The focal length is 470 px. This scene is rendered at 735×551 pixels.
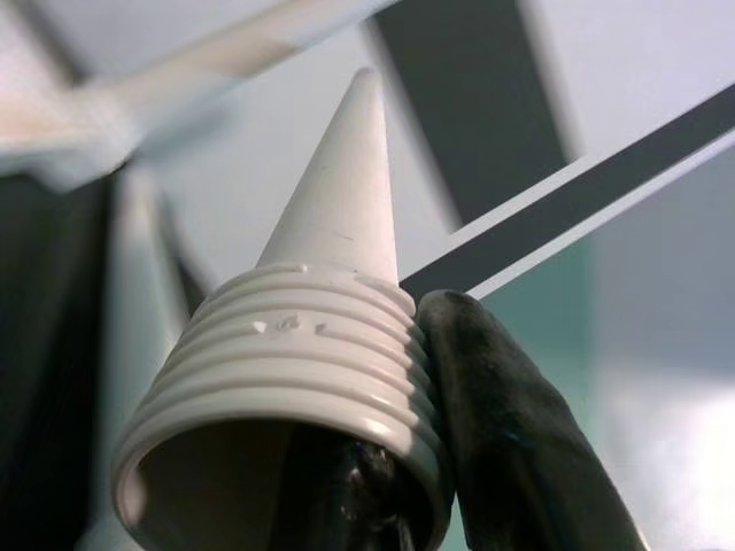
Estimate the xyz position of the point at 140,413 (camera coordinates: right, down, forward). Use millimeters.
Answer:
(-29, 18, 59)

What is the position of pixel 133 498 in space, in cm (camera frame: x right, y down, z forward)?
(-3.3, 3.2, 6.4)

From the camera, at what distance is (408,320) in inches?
2.87

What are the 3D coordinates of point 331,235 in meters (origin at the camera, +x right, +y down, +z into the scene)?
(-0.008, -0.007, 0.098)

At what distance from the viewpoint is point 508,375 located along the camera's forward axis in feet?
0.204

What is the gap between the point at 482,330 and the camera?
0.067 metres

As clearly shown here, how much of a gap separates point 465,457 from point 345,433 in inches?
0.60

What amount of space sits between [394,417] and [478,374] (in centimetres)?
1.2

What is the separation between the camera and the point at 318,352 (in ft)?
0.206

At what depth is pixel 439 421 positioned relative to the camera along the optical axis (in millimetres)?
64

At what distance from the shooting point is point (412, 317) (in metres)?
0.076

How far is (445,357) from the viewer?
6.0 cm

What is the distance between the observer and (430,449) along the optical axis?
6.2 cm

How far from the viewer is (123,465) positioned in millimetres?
61

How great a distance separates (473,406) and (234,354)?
31mm

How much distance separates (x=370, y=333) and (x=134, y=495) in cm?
4.0
